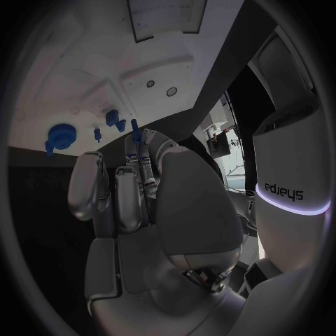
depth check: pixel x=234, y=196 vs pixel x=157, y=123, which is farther pixel x=234, y=196
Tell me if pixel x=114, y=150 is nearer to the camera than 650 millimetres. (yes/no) yes
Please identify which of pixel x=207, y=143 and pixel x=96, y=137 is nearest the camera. pixel x=96, y=137
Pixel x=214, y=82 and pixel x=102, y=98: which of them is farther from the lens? pixel x=214, y=82
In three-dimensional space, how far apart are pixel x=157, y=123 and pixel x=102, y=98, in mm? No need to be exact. 195 millimetres
